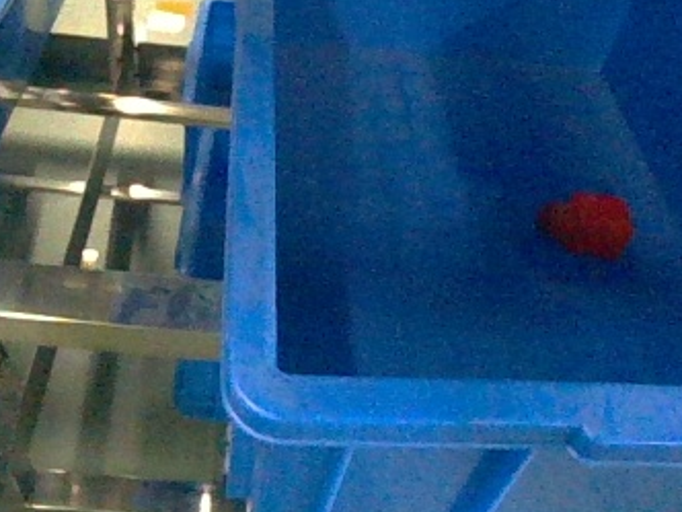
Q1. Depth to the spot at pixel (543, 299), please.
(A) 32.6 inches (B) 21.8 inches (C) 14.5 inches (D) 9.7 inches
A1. B

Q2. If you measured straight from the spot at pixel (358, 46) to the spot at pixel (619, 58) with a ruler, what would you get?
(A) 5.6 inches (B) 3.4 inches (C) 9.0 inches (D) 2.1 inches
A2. C

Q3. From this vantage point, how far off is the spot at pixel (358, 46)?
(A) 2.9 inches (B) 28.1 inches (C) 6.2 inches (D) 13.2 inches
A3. B

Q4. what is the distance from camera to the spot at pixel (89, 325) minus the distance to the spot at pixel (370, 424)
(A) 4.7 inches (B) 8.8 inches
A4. B

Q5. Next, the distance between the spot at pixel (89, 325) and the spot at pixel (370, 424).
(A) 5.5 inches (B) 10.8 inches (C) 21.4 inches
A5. B

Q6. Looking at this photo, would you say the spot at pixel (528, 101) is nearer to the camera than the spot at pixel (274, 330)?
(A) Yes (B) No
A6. B

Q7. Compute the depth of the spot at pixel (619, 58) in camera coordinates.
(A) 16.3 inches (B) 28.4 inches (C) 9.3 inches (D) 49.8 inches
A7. B

